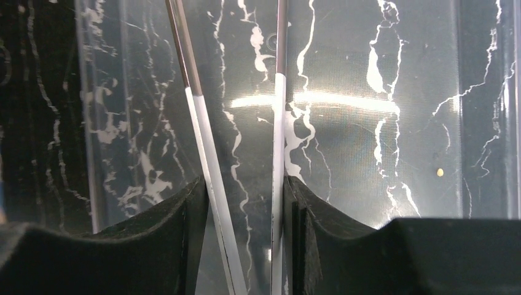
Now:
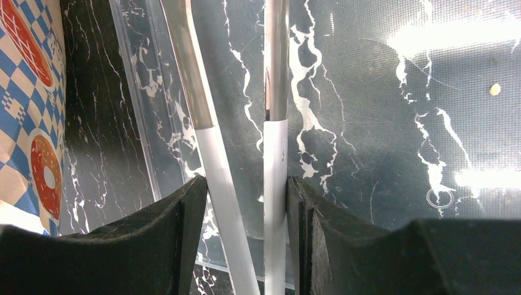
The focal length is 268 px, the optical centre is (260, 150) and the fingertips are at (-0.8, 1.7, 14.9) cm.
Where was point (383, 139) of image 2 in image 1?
[361, 204]
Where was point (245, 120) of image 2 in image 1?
[230, 180]
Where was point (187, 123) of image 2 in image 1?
[154, 177]
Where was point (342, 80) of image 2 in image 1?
[331, 153]
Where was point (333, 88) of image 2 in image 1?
[323, 159]
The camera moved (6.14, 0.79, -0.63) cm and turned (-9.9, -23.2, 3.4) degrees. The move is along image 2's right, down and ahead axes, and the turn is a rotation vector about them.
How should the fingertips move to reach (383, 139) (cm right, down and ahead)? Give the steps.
Match in image 1: (361, 204)
Lens distortion: small
Without the rotation = (361, 204) rotated by (9.9, 23.2, -3.4) degrees = (516, 154)
Disparity in x = 516 - 383 = 133 px
Pixels from centre = 516 - 260 = 256 px
Depth = (focal length · move right - pixels from centre · move ahead) / disparity = (268 · 6.14 - 256 · (-0.63)) / 133 = (1645.52 - (-161.28)) / 133 = 1806.8 / 133 = 13.6 cm
Right of the camera = (x - centre x) · depth / focal length = (383 - 260) · 13.6 / 268 = 6.2 cm
Down from the camera = (y - centre y) · depth / focal length = (139 - 150) · 13.6 / 268 = -0.6 cm
Offset = (right, down, depth) - fingertips = (6.2, -0.6, 13.6) - (-0.8, 1.7, 14.9) = (7.0, -2.3, -1.3) cm
Is that point where the fingertips would close? no
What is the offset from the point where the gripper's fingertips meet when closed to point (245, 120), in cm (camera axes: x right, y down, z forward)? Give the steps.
Match in image 1: (230, 180)
Lens distortion: small
Without the rotation = (230, 180) rotated by (9.9, 23.2, -3.4) degrees = (342, 132)
Disparity in x = 342 - 245 = 97 px
Pixels from centre = 342 - 260 = 82 px
Depth = (focal length · move right - pixels from centre · move ahead) / disparity = (268 · 6.14 - 82 · (-0.63)) / 97 = (1645.52 - (-51.66)) / 97 = 1697.18 / 97 = 17.5 cm
Right of the camera = (x - centre x) · depth / focal length = (245 - 260) · 17.5 / 268 = -1.0 cm
Down from the camera = (y - centre y) · depth / focal length = (120 - 150) · 17.5 / 268 = -2.0 cm
Offset = (right, down, depth) - fingertips = (-1.0, -2.0, 17.5) - (-0.8, 1.7, 14.9) = (-0.2, -3.7, 2.6) cm
Is that point where the fingertips would close? no
